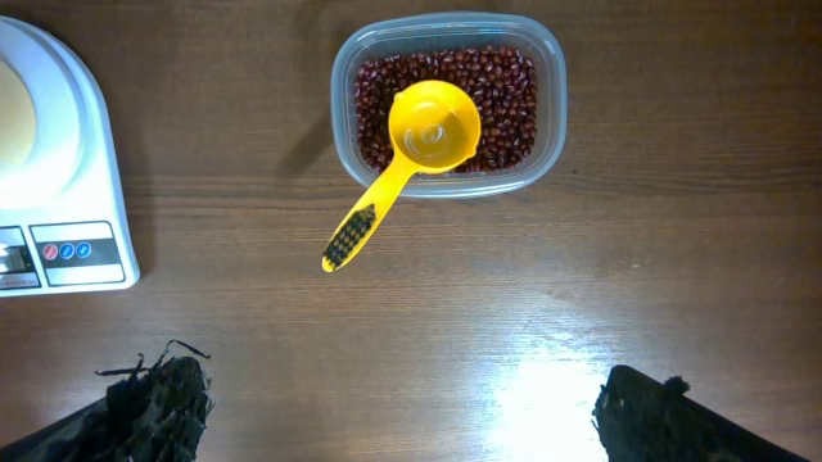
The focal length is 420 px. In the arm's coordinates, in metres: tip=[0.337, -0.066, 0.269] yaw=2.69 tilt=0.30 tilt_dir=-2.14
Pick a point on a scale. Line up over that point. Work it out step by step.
Scale: at (67, 252)
Going straight down, the gripper lands at: (398, 228)
Offset right in the picture ≈ -0.280 m
Offset up in the picture ≈ -0.018 m
Picture right, in the arm's axes = (cos(yaw), sin(yaw)) = (cos(2.69), sin(2.69)) = (-0.900, 0.436)
Picture up, in the arm's axes = (-sin(yaw), cos(yaw)) = (-0.436, -0.900)
Move = offset right · picture right + offset up · picture up = -0.280 · (-0.900, 0.436) + (-0.018) · (-0.436, -0.900) = (0.260, -0.106) m
New position = tip + move = (0.337, -0.066) + (0.260, -0.106) = (0.597, -0.172) m
Distance to move = √(0.260² + (-0.106)²) = 0.281 m
Lined up to begin with (within 0.02 m)? 0.281 ≥ 0.02, so no
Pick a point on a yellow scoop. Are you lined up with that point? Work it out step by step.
Yellow scoop: at (434, 114)
Going straight down, the gripper lands at: (398, 228)
Offset right in the picture ≈ 0.026 m
Offset up in the picture ≈ 0.089 m
Picture right, in the arm's axes = (cos(yaw), sin(yaw)) = (cos(2.69), sin(2.69)) = (-0.900, 0.436)
Picture up, in the arm's axes = (-sin(yaw), cos(yaw)) = (-0.436, -0.900)
Move = offset right · picture right + offset up · picture up = 0.026 · (-0.900, 0.436) + 0.089 · (-0.436, -0.900) = (-0.062, -0.069) m
New position = tip + move = (0.337, -0.066) + (-0.062, -0.069) = (0.275, -0.135) m
Distance to move = √((-0.062)² + (-0.069)²) = 0.093 m
Lined up (within 0.02 m)? 0.093 ≥ 0.02, so no
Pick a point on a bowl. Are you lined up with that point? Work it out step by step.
Bowl: at (441, 31)
Going straight down, the gripper lands at: (398, 228)
Offset right in the picture ≈ 0.029 m
Offset up in the picture ≈ 0.143 m
Picture right, in the arm's axes = (cos(yaw), sin(yaw)) = (cos(2.69), sin(2.69)) = (-0.900, 0.436)
Picture up, in the arm's axes = (-sin(yaw), cos(yaw)) = (-0.436, -0.900)
Move = offset right · picture right + offset up · picture up = 0.029 · (-0.900, 0.436) + 0.143 · (-0.436, -0.900) = (-0.088, -0.116) m
New position = tip + move = (0.337, -0.066) + (-0.088, -0.116) = (0.249, -0.182) m
Distance to move = √((-0.088)² + (-0.116)²) = 0.146 m
Lined up (within 0.02 m)? 0.146 ≥ 0.02, so no
